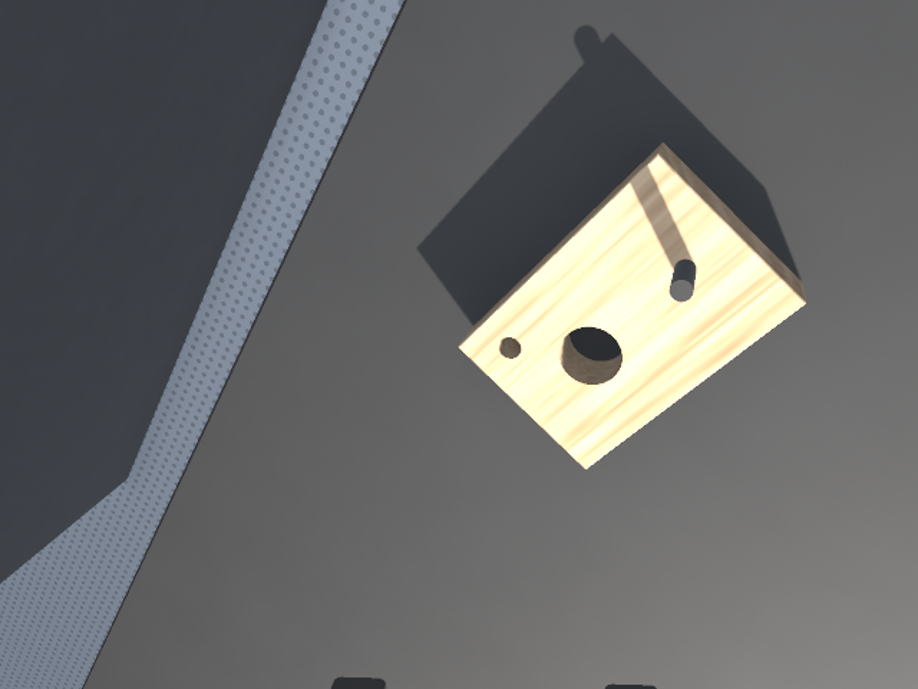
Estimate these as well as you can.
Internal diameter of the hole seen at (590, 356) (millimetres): 29 millimetres
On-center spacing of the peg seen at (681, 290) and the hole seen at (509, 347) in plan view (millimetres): 86 millimetres
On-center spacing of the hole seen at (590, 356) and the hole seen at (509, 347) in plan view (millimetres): 37 millimetres
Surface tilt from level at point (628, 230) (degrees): 0 deg
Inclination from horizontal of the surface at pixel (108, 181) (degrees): 90 deg
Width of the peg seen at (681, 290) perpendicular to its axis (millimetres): 9 millimetres
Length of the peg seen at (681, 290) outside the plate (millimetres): 26 millimetres
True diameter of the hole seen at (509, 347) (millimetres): 11 millimetres
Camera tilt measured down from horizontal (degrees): 60 deg
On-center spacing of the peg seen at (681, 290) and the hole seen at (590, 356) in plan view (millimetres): 58 millimetres
